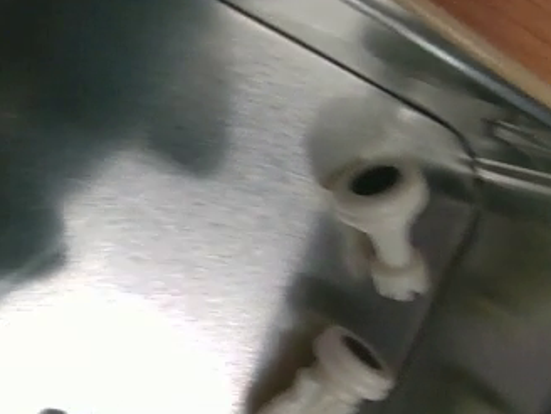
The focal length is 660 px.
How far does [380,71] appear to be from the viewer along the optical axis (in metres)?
0.136

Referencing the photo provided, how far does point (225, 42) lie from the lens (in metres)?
0.123

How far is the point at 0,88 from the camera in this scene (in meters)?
0.108

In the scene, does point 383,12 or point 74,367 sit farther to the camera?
point 74,367

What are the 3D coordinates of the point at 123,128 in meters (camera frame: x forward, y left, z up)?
(0.119, 0.028, 0.014)

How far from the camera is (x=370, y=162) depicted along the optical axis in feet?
0.451

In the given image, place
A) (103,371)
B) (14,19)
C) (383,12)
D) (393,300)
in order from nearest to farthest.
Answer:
(383,12) < (14,19) < (103,371) < (393,300)

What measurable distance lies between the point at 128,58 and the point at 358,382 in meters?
0.077

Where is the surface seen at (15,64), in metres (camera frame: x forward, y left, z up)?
(0.108, 0.044, 0.024)

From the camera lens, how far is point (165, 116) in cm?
12.2

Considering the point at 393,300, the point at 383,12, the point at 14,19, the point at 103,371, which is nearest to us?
the point at 383,12

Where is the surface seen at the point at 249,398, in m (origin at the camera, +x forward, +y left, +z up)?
(0.144, 0.006, -0.042)

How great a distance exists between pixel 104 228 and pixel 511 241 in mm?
85

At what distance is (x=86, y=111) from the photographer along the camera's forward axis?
11.5cm

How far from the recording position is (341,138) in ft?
0.453

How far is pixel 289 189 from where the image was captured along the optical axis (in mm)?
136

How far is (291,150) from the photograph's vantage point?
0.134 meters

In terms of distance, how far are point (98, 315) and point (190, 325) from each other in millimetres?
19

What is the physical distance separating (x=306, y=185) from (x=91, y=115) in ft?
0.152

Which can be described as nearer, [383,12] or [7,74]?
[383,12]

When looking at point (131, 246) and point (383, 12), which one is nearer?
point (383, 12)

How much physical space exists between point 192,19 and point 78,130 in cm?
2.9

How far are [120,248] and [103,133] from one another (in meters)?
0.022
